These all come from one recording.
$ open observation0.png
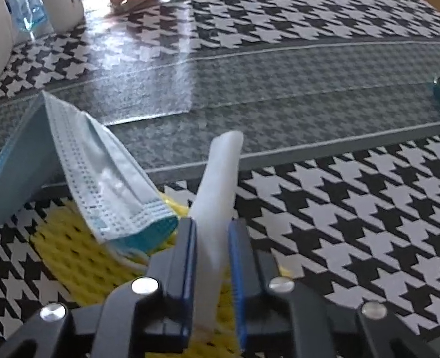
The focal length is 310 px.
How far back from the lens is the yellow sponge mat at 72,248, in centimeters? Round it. Approximately 14 centimetres.
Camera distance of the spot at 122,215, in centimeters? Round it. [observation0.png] Approximately 12 centimetres.
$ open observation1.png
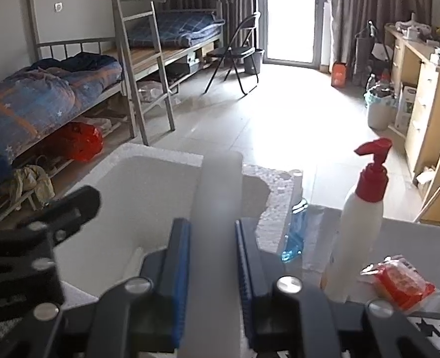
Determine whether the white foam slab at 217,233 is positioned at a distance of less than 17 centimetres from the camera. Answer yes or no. Yes.
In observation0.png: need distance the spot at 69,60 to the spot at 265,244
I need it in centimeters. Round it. Approximately 25 centimetres.
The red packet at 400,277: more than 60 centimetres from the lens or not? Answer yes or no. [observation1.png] No.
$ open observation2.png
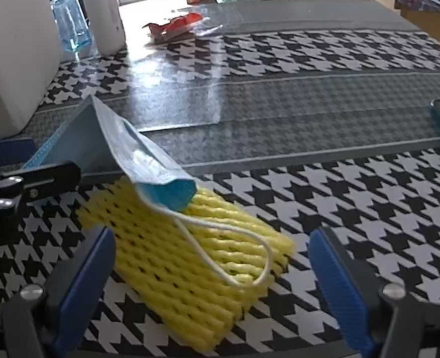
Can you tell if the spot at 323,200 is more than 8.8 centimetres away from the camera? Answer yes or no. Yes.
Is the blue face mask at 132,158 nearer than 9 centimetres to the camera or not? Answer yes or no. No.
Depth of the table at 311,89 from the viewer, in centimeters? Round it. Approximately 26 centimetres.
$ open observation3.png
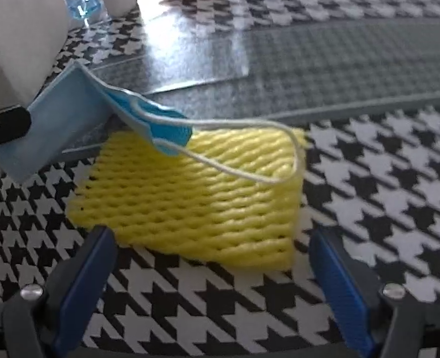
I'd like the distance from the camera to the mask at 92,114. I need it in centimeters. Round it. Approximately 17 centimetres.
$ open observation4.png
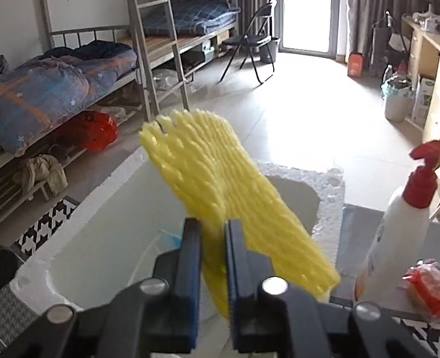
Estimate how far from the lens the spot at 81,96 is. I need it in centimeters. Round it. Approximately 132 centimetres.
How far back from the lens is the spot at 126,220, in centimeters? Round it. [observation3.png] Approximately 14 centimetres.
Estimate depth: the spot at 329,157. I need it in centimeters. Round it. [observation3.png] Approximately 15 centimetres.
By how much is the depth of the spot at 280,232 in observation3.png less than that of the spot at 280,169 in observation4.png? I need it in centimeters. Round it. 10 centimetres.
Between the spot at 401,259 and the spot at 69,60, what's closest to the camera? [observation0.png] The spot at 401,259.
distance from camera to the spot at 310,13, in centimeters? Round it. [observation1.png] Approximately 317 centimetres.
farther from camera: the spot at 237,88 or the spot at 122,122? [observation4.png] The spot at 237,88.
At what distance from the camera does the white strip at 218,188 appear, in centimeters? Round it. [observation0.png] Approximately 14 centimetres.
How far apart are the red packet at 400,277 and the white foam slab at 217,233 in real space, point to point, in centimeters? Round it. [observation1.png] Approximately 31 centimetres.
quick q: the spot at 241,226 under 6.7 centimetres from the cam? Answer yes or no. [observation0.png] No.
